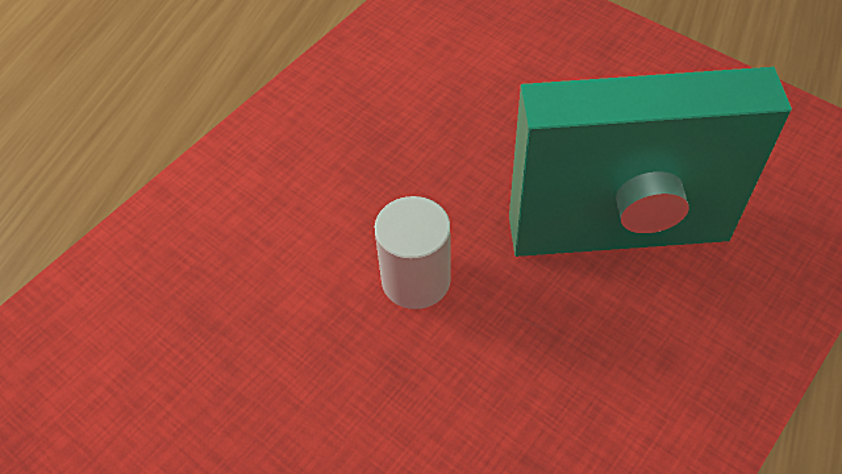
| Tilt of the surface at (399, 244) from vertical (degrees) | 90 |
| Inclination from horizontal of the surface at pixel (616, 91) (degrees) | 0 |
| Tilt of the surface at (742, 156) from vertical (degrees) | 0 |
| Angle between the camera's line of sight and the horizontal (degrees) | 56 |
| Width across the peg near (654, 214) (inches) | 1 |
